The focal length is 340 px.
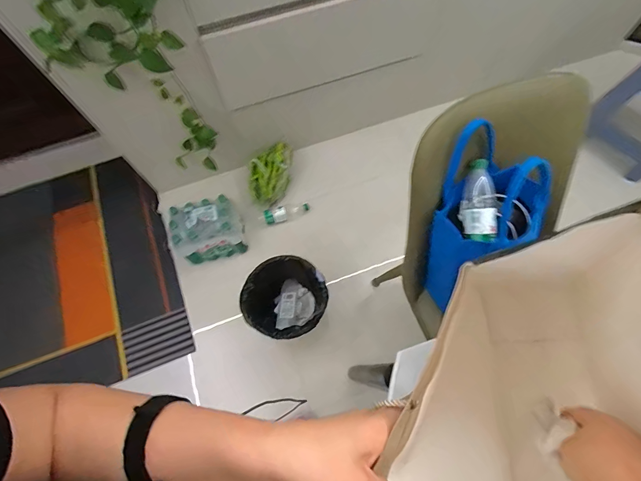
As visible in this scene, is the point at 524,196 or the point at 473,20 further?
the point at 473,20

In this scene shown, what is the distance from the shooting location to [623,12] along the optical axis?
1590 mm

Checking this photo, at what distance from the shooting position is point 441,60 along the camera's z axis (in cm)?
144.1

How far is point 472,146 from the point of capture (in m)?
0.696

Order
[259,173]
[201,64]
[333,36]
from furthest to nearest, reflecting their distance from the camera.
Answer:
[259,173], [333,36], [201,64]

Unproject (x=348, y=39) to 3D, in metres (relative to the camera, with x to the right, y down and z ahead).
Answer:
(0.096, -0.692, 1.180)

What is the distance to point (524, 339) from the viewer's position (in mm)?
503

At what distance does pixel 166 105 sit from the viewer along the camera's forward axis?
1062 mm

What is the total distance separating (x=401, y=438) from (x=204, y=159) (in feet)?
4.023

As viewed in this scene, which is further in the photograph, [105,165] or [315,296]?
[105,165]

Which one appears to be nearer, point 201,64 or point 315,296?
point 201,64

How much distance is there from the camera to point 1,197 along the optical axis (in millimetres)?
1397

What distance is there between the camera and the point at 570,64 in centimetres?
176.3

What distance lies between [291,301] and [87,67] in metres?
0.875

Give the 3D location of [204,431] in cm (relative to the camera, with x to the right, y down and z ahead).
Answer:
(-9.0, 14.7, 26.4)

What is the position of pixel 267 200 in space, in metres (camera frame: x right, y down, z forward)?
(-0.218, -0.164, 1.395)

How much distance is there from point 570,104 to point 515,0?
3.234 ft

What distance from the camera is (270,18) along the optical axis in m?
0.994

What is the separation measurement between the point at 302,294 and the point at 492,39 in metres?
1.381

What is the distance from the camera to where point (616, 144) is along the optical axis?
4.613ft

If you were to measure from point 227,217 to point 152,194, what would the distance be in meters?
0.571

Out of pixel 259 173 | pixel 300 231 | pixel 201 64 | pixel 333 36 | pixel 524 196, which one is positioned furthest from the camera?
pixel 300 231

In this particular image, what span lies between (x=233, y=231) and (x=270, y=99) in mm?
487
